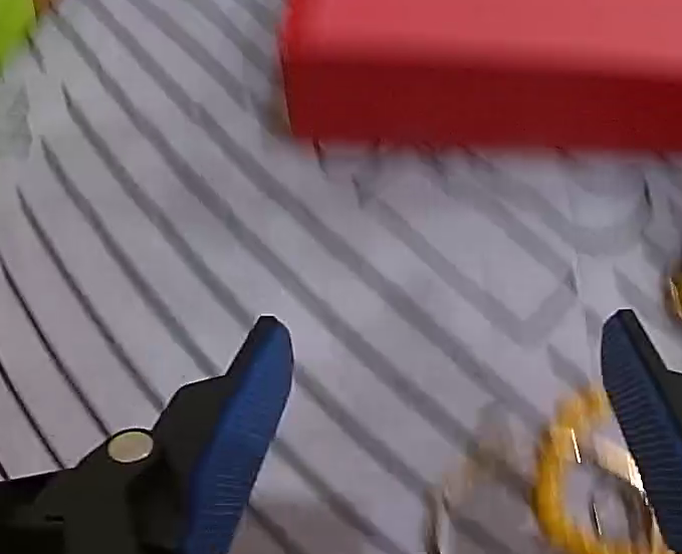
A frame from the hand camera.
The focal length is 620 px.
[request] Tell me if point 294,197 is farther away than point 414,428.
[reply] yes
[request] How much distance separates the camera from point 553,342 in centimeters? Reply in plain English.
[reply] Point 553,342 sits about 17.9 cm away.
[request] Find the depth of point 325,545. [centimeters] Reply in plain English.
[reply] The camera is 15.6 cm from point 325,545.
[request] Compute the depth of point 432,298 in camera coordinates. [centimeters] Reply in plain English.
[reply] Roughly 18.8 cm.
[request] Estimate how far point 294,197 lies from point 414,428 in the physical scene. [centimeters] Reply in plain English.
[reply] roughly 8.5 cm
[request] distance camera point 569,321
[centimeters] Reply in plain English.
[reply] Close to 18.2 cm.
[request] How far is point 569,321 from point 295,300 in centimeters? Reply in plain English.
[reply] Somewhere around 8.4 cm.
